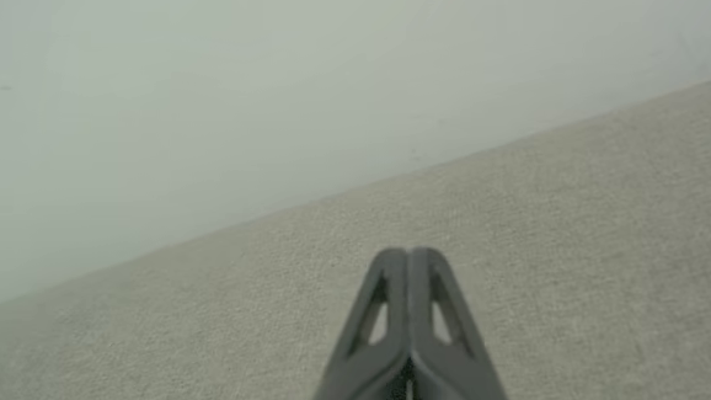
Is pixel 607,254 farther from the camera than pixel 570,115? True or false? Answer: False.
how far apart pixel 607,254 and pixel 308,345
Round it. Answer: 16 centimetres.
Of the two, pixel 554,233 and pixel 340,170, which one is farther back? Answer: Pixel 340,170.
Camera distance of pixel 675,156? Round it. Answer: 32 centimetres.
Where along the depth axis is pixel 308,345, counting from the camera? Round it. Answer: 31 centimetres.
